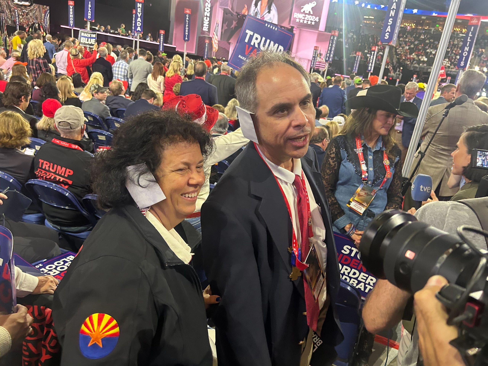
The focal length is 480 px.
Question: distance camera the red lanyard at (294,236)
[a] 27.0 cm
[b] 13.5 cm
[c] 54.0 cm
[d] 107.9 cm
Answer: d

Question: Work out how far the red lanyard at (294,236) is from the red lanyard with badges at (295,250).
[a] 6.4 cm
[b] 3.1 cm
[c] 13.3 cm
[d] 27.6 cm
Answer: b

